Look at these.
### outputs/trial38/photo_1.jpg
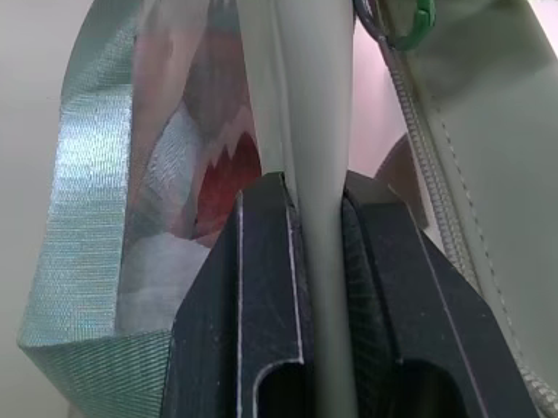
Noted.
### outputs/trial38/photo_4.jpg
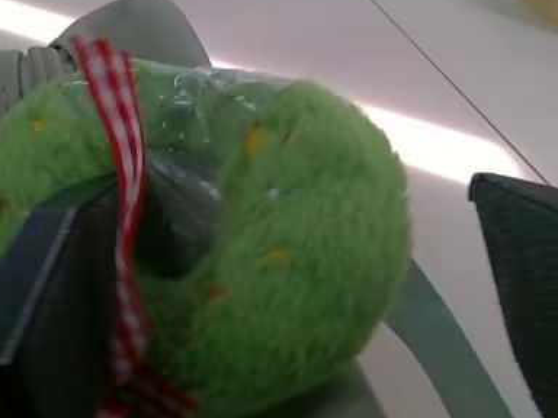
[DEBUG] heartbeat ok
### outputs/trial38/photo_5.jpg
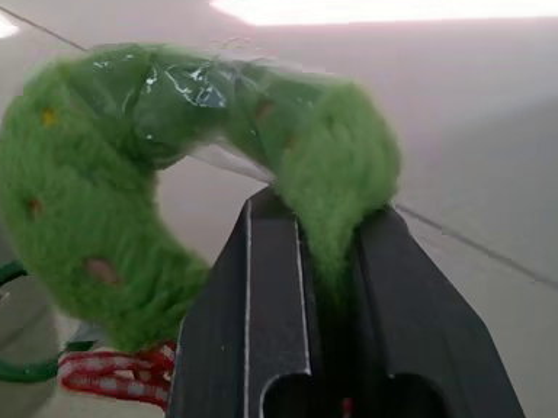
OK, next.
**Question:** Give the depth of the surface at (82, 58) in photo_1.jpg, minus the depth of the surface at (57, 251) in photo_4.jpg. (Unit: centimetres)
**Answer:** 9.8

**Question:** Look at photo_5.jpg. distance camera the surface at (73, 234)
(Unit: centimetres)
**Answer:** 9.3

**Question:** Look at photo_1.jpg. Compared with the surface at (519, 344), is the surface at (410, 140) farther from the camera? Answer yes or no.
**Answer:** yes

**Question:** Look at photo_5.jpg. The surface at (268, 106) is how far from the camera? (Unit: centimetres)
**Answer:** 9.0

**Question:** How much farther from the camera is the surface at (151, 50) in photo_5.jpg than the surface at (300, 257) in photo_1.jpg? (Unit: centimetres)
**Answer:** 3.1

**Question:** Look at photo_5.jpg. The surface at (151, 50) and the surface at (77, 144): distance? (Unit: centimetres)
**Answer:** 2.3

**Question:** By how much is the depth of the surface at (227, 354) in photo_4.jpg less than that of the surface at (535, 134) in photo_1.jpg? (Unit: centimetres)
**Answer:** 2.7

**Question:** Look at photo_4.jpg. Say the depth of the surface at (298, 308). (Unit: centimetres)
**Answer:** 8.8

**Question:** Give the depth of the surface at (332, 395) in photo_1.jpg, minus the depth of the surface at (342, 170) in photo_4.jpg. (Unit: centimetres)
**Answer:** -2.6

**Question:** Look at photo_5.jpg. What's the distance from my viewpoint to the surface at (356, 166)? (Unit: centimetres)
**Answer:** 7.8

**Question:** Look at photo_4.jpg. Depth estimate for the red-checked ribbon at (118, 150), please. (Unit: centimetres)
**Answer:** 8.9

